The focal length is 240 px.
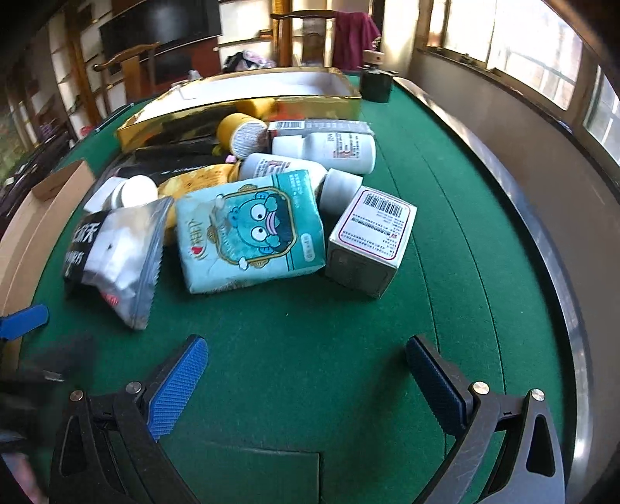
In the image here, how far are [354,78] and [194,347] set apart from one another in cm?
59.4

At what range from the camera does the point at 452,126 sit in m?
0.28

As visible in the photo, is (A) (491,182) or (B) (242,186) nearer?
(B) (242,186)

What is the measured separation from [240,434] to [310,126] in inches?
9.09

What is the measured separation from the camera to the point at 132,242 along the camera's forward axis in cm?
10.3

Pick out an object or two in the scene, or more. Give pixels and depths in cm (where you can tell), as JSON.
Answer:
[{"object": "white barcoded box", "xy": [368, 240], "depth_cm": 10.9}, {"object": "black-and-clear snack bag", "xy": [116, 256]}, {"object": "teal tissue pack", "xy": [248, 229], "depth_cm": 11.8}, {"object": "gold box", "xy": [248, 105], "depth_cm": 21.2}, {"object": "raised rail", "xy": [543, 271]}, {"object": "dark jar", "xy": [375, 87], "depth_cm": 29.7}]

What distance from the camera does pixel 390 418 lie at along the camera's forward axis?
9.5cm

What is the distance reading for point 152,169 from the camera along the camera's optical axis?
7.27 inches

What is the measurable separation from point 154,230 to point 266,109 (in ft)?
0.65

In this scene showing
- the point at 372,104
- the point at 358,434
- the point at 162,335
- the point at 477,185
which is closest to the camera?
the point at 358,434

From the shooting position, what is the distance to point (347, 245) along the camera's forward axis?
0.11 m

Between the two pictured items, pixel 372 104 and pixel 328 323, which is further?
pixel 372 104

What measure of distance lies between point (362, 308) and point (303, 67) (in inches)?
17.76

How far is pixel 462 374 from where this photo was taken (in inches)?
2.81

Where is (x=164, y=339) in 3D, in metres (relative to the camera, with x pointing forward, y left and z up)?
(0.115, 0.081, -0.041)

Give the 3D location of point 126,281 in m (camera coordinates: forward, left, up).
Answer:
(0.100, 0.096, -0.007)

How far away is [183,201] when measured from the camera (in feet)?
0.39

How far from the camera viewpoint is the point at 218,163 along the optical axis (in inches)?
7.16
